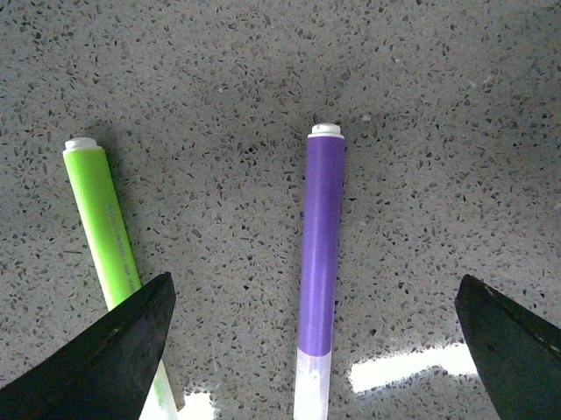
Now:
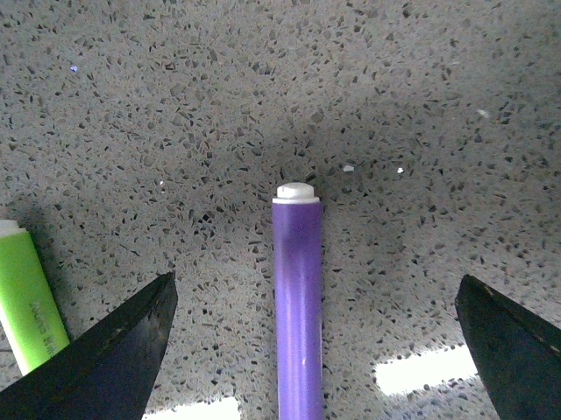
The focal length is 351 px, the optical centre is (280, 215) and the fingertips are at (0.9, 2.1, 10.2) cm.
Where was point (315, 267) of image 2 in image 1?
[337, 193]
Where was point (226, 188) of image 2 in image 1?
[269, 127]
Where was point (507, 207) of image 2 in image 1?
[485, 158]
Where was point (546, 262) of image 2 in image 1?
[512, 202]
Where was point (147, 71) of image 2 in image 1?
[213, 28]
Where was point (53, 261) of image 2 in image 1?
[120, 178]
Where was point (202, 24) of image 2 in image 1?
out of view
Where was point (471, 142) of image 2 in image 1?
[461, 105]
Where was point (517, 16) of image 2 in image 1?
[501, 10]
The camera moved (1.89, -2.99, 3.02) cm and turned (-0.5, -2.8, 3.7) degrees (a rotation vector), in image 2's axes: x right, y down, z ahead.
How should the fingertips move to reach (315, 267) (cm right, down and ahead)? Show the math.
In image 1: (337, 193)
Lens distortion: small
Corrected for the turn = (337, 193) rotated by (0.5, 2.8, -3.7) degrees = (353, 185)
Disparity in y = 185 - 267 = -82 px
Pixels from centre = 185 - 215 = -30 px
Depth = (focal length · move down - pixels from centre · move ahead) / disparity = (351 · (-2.99) - (-30) · 3.02) / (-82) = (-1049.49 - (-90.6)) / (-82) = -958.89 / (-82) = 11.7 cm
Right of the camera = (x - centre x) · depth / focal length = (315 - 280) · 11.7 / 351 = 1.2 cm
Down from the camera = (y - centre y) · depth / focal length = (267 - 215) · 11.7 / 351 = 1.7 cm
From the fingertips = (right, down, depth) - fingertips = (1.2, 1.7, 11.7) - (0.9, 2.1, 10.2) = (0.3, -0.4, 1.5) cm
Would closing now pinch that exact spot? no
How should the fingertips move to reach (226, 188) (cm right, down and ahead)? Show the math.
In image 1: (269, 127)
Lens distortion: small
Corrected for the turn = (269, 127) rotated by (0.5, 2.8, -3.7) degrees = (280, 124)
Disparity in y = 124 - 188 = -64 px
Pixels from centre = 124 - 215 = -91 px
Depth = (focal length · move down - pixels from centre · move ahead) / disparity = (351 · (-2.99) - (-91) · 3.02) / (-64) = (-1049.49 - (-274.82)) / (-64) = -774.67 / (-64) = 12.1 cm
Right of the camera = (x - centre x) · depth / focal length = (226 - 280) · 12.1 / 351 = -1.9 cm
Down from the camera = (y - centre y) · depth / focal length = (188 - 215) · 12.1 / 351 = -0.9 cm
From the fingertips = (right, down, depth) - fingertips = (-1.9, -0.9, 12.1) - (0.9, 2.1, 10.2) = (-2.8, -3.0, 1.9) cm
Would closing now pinch that exact spot? no
